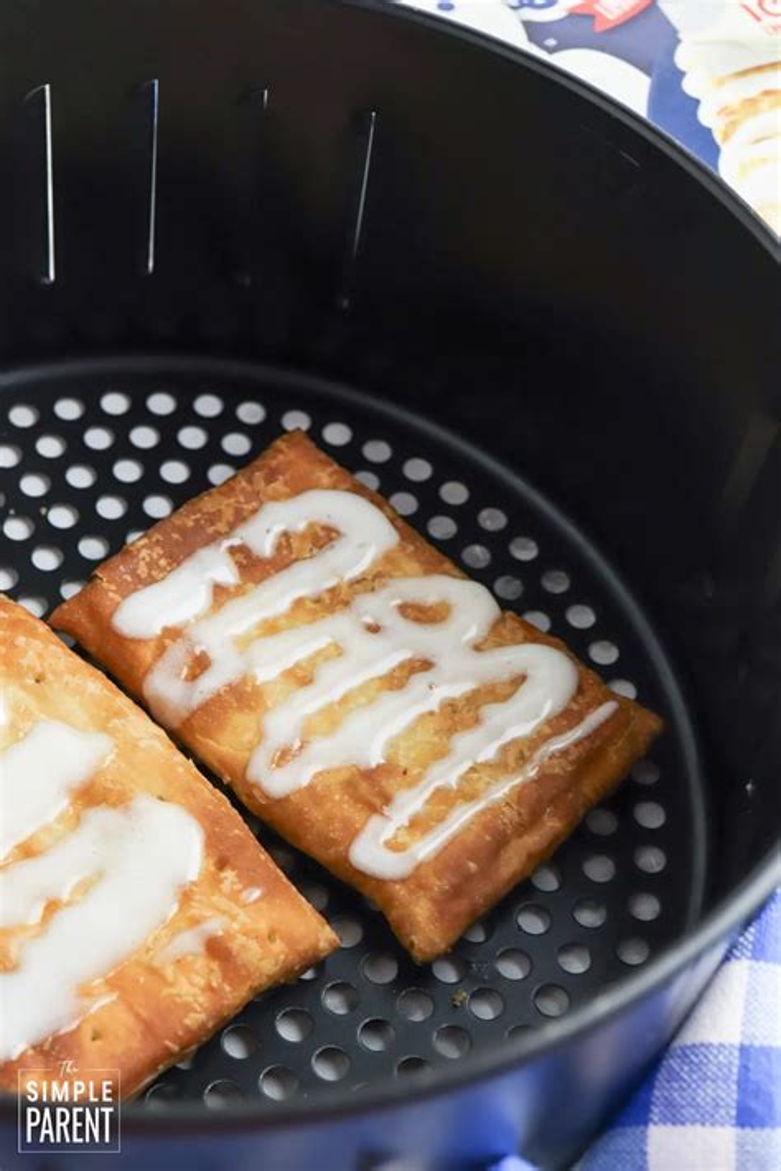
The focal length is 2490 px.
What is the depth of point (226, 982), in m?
0.453
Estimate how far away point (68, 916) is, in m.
0.455
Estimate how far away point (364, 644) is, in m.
0.500
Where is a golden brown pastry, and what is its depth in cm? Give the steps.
Pixel: (360, 690)
Endpoints: (142, 537), (567, 834)
Size in pixels = √((567 - 142)² + (834 - 537)²) = 518 px
Actual size ≈ 10.3 cm
Depth = focal length · actual size / size in pixels = 2490 · 10.3 / 518 = 49.5 cm
